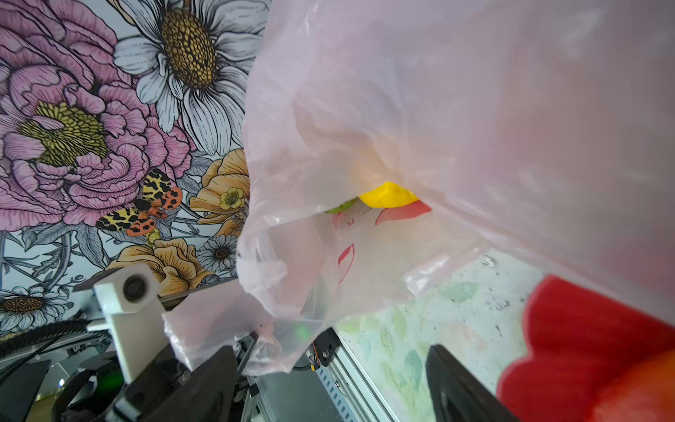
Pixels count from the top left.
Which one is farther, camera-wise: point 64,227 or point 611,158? point 64,227
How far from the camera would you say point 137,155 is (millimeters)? 429 mm
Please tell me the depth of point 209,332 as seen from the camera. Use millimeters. 176 mm
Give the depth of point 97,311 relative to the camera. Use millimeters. 190 mm
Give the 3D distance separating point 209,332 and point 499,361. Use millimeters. 249 mm
